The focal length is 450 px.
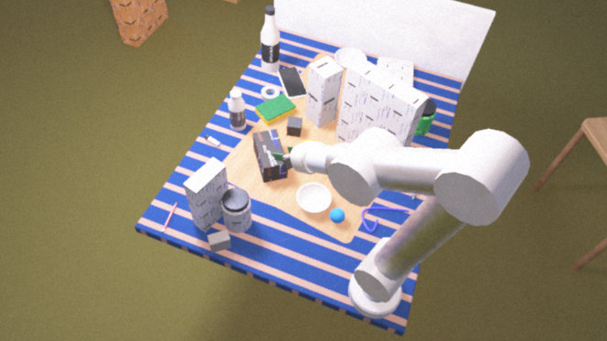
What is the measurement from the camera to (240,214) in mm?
1079

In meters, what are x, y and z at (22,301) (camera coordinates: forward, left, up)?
(1.657, 1.006, -0.466)

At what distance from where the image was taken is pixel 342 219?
3.819ft

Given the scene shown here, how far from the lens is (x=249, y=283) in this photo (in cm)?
174.1

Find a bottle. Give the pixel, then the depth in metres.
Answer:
[237,111], 1.285 metres

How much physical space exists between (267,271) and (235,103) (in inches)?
18.62

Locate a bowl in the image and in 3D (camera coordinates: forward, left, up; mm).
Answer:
(314, 197), at (1225, -28, -73)

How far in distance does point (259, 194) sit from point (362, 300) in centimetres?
39.1

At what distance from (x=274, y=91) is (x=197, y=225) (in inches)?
20.39

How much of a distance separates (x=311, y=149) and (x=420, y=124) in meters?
0.599

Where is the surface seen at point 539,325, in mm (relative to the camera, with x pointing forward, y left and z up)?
(1710, -880, -574)

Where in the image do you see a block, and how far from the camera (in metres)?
(219, 241), 1.090 metres

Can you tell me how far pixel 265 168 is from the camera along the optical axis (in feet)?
3.928

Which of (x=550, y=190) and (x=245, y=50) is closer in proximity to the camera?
(x=550, y=190)

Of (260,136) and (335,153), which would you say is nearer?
(335,153)

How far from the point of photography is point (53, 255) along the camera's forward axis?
1.764 meters

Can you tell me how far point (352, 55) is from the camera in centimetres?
157.8

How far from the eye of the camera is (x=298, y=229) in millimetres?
1170

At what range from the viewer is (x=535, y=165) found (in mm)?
2161

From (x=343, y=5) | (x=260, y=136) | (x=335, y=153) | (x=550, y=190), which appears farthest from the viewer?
(x=550, y=190)
